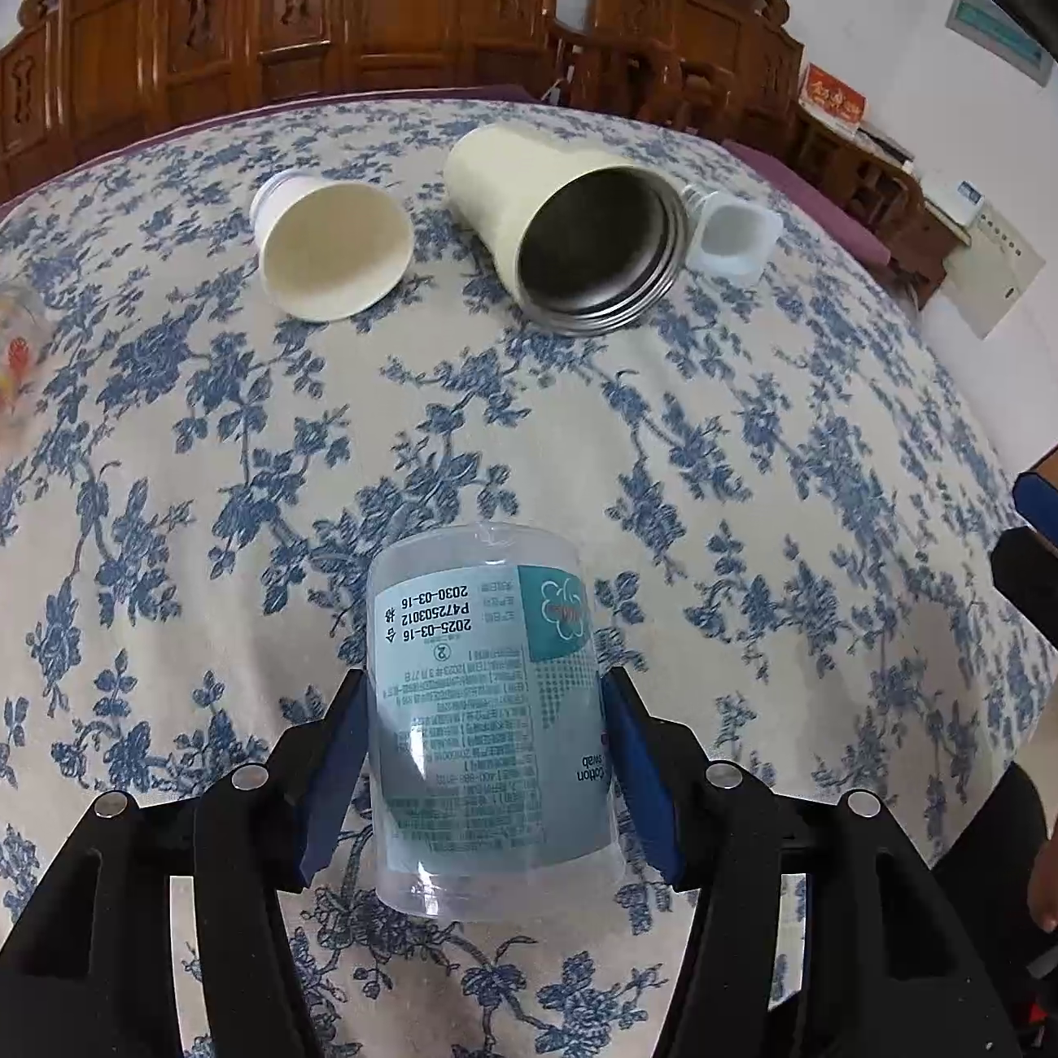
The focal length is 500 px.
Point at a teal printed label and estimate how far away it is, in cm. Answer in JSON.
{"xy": [491, 773], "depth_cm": 8.5}
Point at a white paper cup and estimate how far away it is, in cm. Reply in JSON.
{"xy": [334, 244], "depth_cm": 18.2}
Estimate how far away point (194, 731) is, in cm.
13.0
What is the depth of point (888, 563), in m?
0.197
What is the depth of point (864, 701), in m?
0.163
